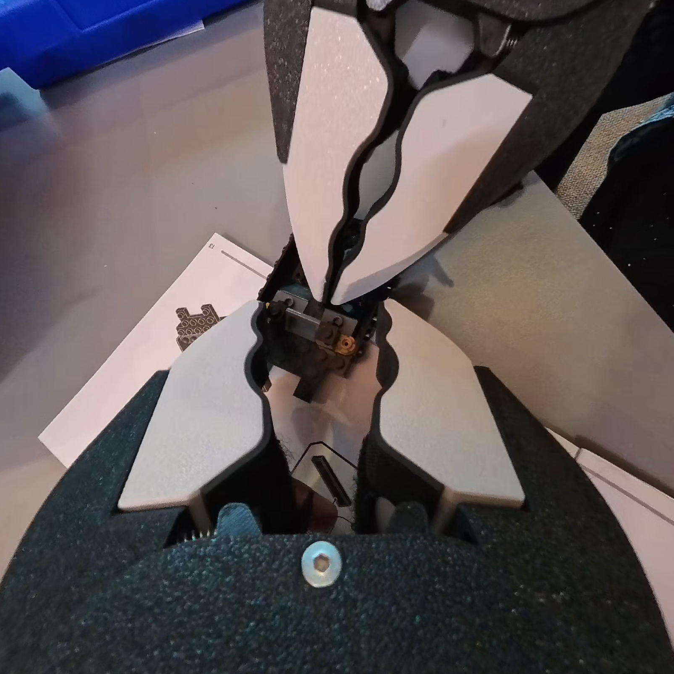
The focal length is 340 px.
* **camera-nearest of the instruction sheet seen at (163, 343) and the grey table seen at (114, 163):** the instruction sheet
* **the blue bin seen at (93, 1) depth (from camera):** 19.5 cm
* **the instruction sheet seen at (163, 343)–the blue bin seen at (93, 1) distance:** 21.9 cm
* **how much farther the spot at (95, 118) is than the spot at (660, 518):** 9.4 cm
